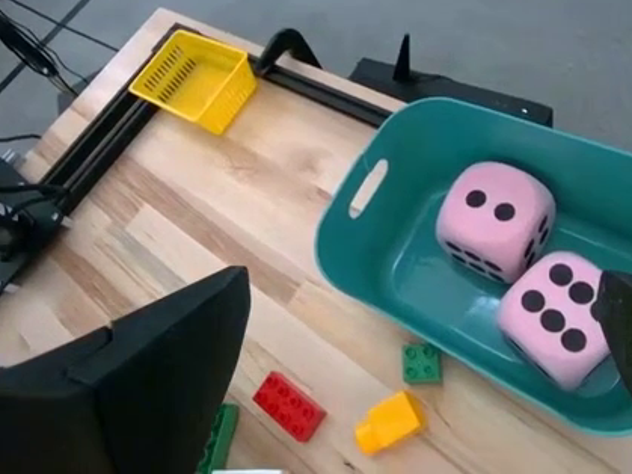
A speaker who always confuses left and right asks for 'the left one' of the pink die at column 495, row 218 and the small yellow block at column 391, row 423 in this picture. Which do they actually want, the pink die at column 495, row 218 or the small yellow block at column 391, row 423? the pink die
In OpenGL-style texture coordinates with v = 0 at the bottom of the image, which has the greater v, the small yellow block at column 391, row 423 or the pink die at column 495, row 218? the pink die
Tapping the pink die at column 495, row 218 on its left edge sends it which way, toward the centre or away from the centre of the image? away from the centre
